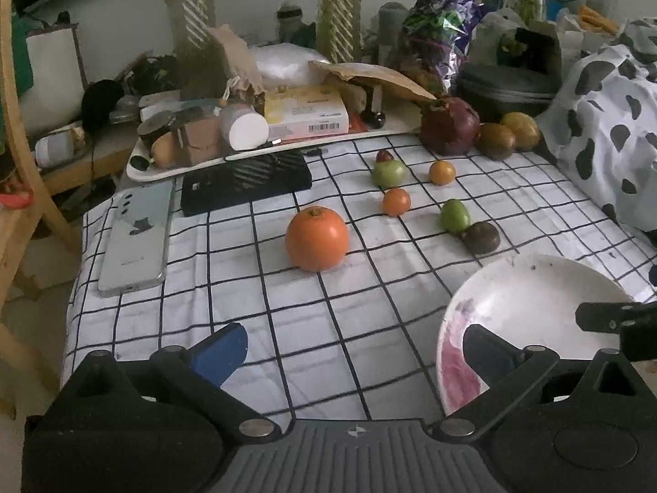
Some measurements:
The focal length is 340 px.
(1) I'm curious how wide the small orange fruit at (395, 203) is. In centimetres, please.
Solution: 2.7
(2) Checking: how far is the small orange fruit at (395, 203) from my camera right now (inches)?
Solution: 12.6
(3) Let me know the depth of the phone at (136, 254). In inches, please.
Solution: 10.9
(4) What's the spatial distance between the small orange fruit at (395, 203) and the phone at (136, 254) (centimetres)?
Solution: 25.6
